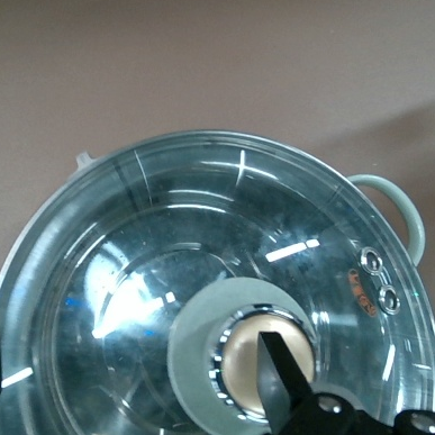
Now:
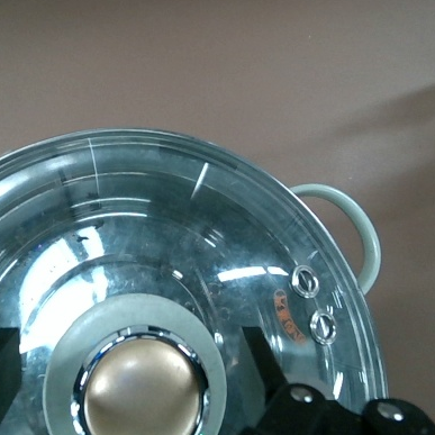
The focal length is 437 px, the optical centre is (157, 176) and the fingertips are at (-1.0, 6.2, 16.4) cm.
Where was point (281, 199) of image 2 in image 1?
[340, 189]
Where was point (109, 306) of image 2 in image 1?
[217, 289]
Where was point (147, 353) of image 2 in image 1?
[268, 325]
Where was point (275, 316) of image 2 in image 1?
[351, 292]
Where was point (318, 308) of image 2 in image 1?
[383, 284]
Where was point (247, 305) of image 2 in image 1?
[327, 283]
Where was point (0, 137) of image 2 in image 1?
[52, 136]
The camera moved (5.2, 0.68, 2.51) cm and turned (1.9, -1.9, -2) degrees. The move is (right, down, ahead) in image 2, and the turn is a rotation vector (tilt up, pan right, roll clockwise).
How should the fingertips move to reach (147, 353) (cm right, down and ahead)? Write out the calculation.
In image 1: (268, 325)
Lens distortion: small
Corrected for the turn = (268, 325) rotated by (-1.9, 1.9, 2) degrees = (279, 347)
Disparity in x = 279 - 147 = 132 px
Pixels from centre = 279 - 157 = 122 px
Depth = (focal length * move right - pixels from centre * move ahead) / disparity = (437 * 5.2 - 122 * 2.51) / 132 = (2272.4 - 306.22) / 132 = 1966.18 / 132 = 14.9 cm
Right of the camera = (x - centre x) * depth / focal length = (147 - 157) * 14.9 / 437 = -0.3 cm
Down from the camera = (y - centre y) * depth / focal length = (353 - 176) * 14.9 / 437 = 6.0 cm
From the fingertips = (right, down, depth) - fingertips = (-0.3, 6.0, 14.9) - (-1.0, 6.2, 16.4) = (0.7, -0.2, -1.5) cm
Between the fingers? yes
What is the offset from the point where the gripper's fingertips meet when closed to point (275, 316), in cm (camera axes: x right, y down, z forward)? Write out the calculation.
In image 1: (351, 292)
Lens distortion: small
Corrected for the turn = (351, 292) rotated by (-1.9, 1.9, 2) degrees = (366, 317)
Disparity in x = 366 - 275 = 91 px
Pixels from centre = 366 - 157 = 209 px
Depth = (focal length * move right - pixels from centre * move ahead) / disparity = (437 * 5.2 - 209 * 2.51) / 91 = (2272.4 - 524.59) / 91 = 1747.81 / 91 = 19.2 cm
Right of the camera = (x - centre x) * depth / focal length = (275 - 157) * 19.2 / 437 = 5.2 cm
Down from the camera = (y - centre y) * depth / focal length = (316 - 176) * 19.2 / 437 = 6.2 cm
From the fingertips = (right, down, depth) - fingertips = (5.2, 6.2, 19.2) - (-1.0, 6.2, 16.4) = (6.2, 0.0, 2.8) cm
Between the fingers? no
